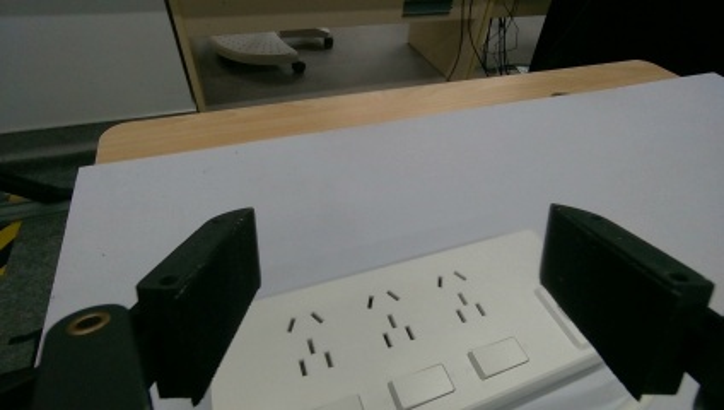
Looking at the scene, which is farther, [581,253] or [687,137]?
[687,137]

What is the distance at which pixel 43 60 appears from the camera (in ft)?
3.77

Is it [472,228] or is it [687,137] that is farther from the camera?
[687,137]

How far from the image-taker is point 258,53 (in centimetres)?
166.9

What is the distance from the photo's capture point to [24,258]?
38.64 inches

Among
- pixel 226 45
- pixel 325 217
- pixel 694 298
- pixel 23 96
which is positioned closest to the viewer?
pixel 694 298

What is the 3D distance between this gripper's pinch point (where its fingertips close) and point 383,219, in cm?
17.3

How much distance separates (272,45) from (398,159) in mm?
1625

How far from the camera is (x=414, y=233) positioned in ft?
0.91

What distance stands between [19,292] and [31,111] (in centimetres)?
67.0

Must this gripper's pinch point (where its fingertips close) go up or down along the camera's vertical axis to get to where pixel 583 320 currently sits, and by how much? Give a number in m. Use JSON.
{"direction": "down", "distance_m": 0.020}

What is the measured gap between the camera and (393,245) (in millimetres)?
269

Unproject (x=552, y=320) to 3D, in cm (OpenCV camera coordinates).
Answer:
(10.6, 6.4, 20.6)

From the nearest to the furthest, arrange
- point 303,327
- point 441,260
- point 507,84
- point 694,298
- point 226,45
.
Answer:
point 694,298 → point 303,327 → point 441,260 → point 507,84 → point 226,45

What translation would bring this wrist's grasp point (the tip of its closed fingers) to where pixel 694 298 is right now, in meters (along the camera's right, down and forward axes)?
(0.047, 0.008, -0.051)

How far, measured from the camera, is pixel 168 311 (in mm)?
64

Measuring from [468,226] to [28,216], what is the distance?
131.2 cm

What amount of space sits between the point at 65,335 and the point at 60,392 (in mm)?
13

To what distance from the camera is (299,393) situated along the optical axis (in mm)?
169

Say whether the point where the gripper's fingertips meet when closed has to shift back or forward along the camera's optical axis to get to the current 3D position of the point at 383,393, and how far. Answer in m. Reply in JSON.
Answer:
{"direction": "forward", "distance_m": 0.058}

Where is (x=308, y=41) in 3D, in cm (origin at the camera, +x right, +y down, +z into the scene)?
(-29.8, -90.0, 203.4)

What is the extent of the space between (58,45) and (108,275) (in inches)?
51.53

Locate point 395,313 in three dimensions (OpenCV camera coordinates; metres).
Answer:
(0.018, 0.059, 0.202)

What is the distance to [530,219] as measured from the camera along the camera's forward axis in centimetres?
29.9

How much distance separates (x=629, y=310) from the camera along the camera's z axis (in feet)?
0.24

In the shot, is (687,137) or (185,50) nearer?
(687,137)

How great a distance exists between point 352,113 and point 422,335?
0.29 metres
